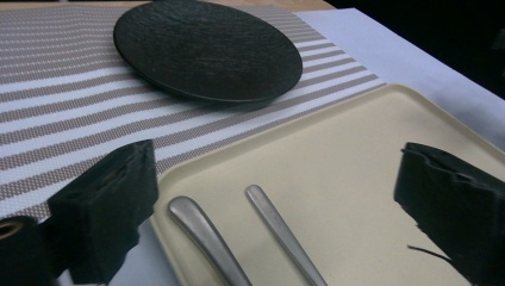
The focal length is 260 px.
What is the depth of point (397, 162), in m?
0.266
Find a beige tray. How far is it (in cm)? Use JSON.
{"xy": [322, 162], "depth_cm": 23.8}
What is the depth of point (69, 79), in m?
0.233
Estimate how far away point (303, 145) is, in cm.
24.6
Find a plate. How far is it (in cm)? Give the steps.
Position in the image: (204, 50)
Endpoints: (114, 35), (302, 67)
Size in the image = √((302 - 114)² + (67 - 35)²) = 191 px
Real size ≈ 20.2 cm
Distance from the camera = focal length × real size / size in the image = 260 × 20.2 / 191 = 27.5 cm
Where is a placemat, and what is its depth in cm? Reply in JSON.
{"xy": [81, 109], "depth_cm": 21.4}
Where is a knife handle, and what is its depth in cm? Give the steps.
Position in the image: (189, 217)
Endpoints: (202, 249), (219, 235)
Size in the image = √((219 - 202)² + (249 - 235)²) = 22 px
Real size ≈ 1.4 cm
Distance from the camera = focal length × real size / size in the image = 260 × 1.4 / 22 = 16.5 cm
